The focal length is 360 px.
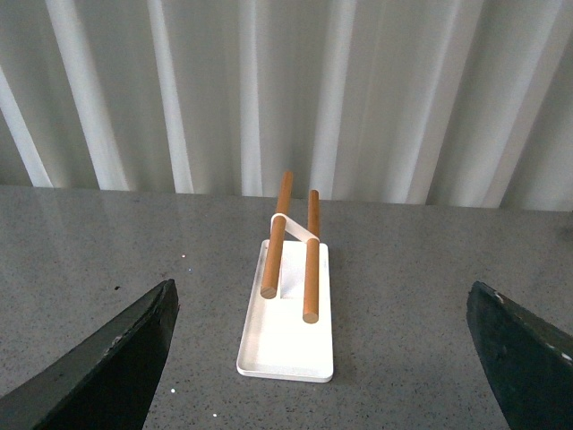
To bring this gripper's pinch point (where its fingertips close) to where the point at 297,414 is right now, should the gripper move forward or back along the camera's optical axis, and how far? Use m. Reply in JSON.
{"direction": "forward", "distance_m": 0.250}

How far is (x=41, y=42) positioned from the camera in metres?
0.619

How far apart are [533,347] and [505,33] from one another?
0.667 m

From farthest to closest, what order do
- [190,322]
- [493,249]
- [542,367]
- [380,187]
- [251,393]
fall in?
[380,187] → [493,249] → [190,322] → [251,393] → [542,367]

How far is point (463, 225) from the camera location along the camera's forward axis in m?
0.680

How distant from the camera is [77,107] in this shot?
2.161 feet

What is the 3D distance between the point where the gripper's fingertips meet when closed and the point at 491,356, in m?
0.046

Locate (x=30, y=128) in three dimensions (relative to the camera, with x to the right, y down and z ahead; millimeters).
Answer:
(-481, -173, 666)

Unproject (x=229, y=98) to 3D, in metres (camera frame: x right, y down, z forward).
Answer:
(-0.105, -0.226, 0.660)

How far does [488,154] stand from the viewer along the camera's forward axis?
2.199 feet

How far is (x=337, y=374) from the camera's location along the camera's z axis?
392 mm

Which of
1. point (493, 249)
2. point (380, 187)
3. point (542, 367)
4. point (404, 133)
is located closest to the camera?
point (542, 367)

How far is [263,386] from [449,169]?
0.580 metres

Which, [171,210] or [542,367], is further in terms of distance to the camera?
[171,210]

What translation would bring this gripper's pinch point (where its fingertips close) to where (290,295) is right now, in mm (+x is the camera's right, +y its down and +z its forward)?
(-3, 81, 388)

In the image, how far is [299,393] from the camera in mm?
371

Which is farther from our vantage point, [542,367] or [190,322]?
[190,322]

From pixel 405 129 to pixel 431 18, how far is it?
18.5 centimetres

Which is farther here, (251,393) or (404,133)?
(404,133)

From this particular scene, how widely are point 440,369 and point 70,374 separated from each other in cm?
42.4

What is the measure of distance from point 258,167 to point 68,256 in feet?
1.183

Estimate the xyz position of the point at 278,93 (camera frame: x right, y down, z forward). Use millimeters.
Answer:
(-13, -223, 627)

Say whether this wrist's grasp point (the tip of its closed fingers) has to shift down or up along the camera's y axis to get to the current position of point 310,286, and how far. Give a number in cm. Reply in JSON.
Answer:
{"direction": "down", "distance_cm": 4.3}

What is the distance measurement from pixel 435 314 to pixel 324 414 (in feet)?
0.697

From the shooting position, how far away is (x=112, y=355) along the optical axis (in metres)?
0.069

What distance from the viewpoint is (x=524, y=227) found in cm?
67.9

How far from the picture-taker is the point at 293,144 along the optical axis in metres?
0.703
